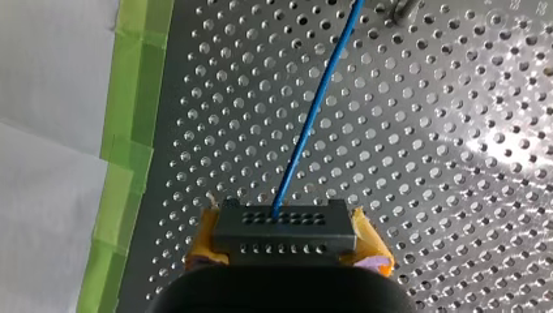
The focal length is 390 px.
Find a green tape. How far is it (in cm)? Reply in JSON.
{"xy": [145, 14], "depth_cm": 35.2}
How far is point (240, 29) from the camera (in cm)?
34.1
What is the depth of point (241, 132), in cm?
35.6
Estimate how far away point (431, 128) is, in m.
0.33
